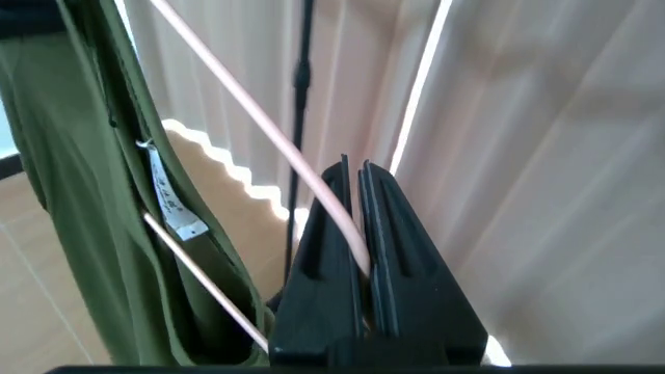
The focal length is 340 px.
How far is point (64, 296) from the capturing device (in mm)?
1076

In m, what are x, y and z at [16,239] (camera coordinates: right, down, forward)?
(-1.117, 0.185, 1.194)

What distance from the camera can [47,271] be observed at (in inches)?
44.34

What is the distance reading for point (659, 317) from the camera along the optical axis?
0.618 metres

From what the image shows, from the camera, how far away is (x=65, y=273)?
3.714 feet

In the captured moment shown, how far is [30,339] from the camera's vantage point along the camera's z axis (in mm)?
984

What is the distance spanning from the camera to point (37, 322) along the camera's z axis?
1015 mm

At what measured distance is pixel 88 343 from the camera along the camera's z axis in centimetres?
98.9

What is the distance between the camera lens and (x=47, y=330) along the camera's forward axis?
100.2cm

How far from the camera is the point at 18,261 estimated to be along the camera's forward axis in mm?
1139

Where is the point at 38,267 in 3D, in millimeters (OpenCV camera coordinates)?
(-982, 270, 1132)

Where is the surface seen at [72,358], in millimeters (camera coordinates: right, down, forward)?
(-739, 494, 963)
